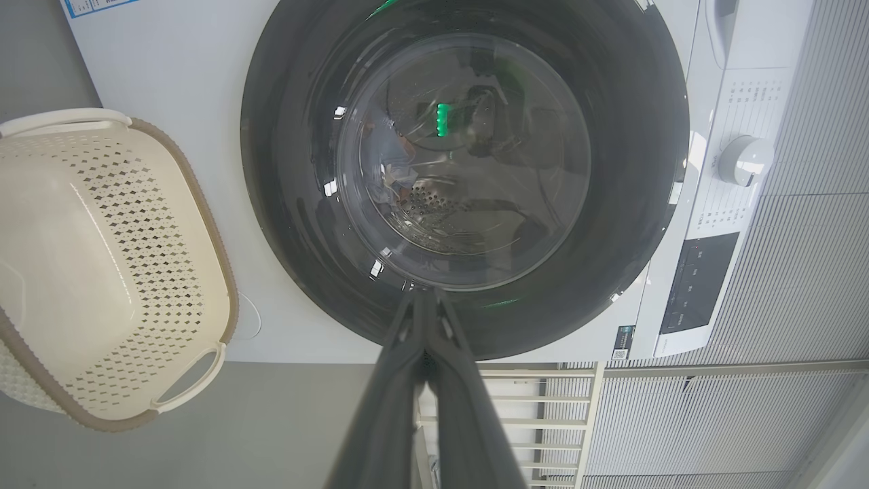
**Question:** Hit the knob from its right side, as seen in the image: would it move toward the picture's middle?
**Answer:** yes

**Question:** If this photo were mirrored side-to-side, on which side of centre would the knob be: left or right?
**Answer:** left

